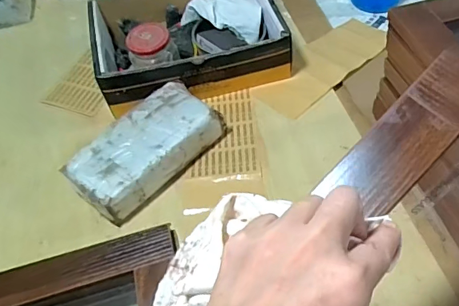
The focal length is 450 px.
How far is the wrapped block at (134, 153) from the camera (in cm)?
63.4
